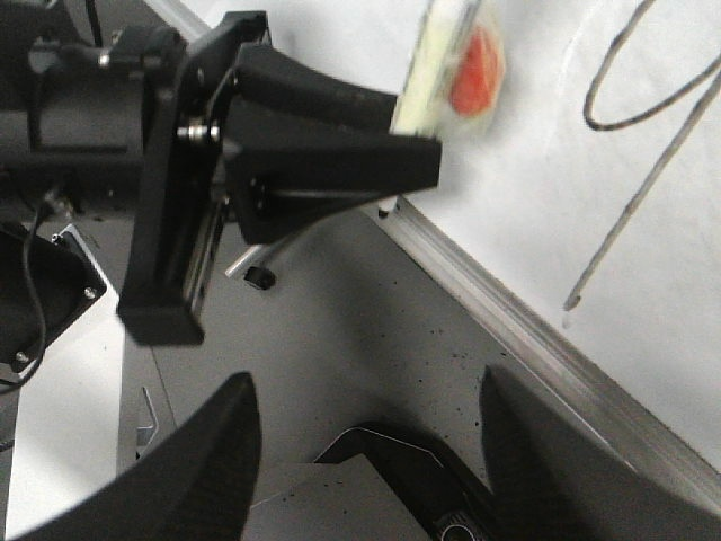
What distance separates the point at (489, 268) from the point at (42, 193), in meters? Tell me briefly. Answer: Best guess: 0.162 metres.
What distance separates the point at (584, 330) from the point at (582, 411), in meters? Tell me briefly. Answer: Best guess: 0.029 metres.
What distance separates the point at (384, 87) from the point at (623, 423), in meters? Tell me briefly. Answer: Best guess: 0.161 metres.
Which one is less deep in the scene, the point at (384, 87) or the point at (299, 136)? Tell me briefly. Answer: Closer: the point at (299, 136)
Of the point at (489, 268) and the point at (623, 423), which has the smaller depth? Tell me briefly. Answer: The point at (623, 423) sits closer.
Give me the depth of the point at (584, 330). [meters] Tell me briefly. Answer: Maybe 0.196 metres.
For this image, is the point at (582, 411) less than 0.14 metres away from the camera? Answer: nope
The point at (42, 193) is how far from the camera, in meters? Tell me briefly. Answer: 0.177 metres.
